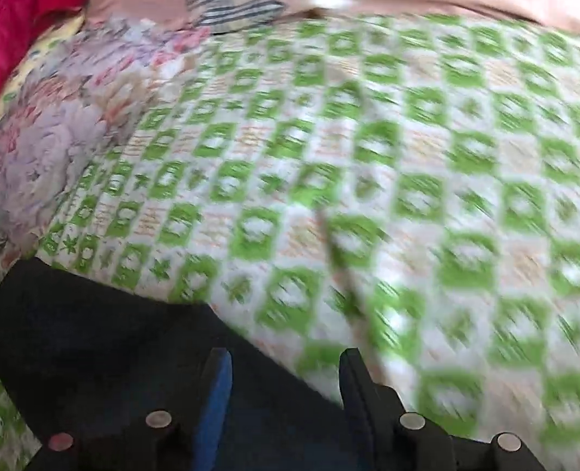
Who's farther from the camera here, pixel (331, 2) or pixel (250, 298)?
Pixel (331, 2) is further.
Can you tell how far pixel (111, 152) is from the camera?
Roughly 15.1 inches from the viewpoint.
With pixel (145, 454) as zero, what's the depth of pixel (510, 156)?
Something like 6.3 inches.
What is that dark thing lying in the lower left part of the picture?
A piece of black fabric
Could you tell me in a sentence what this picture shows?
A robot gripper's dark fingers are held above a green-and-white patterned sheet, with a piece of black fabric at the lower left and floral cloth at the upper left.
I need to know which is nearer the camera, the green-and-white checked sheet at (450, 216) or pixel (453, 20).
The green-and-white checked sheet at (450, 216) is the nearer one.
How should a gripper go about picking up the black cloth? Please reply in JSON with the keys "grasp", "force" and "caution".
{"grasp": "pinch a fold or edge of the cloth between the fingers", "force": "gentle but firm enough that it does not slip", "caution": "avoid pinching the patterned sheet underneath"}
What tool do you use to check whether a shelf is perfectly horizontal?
A spirit level
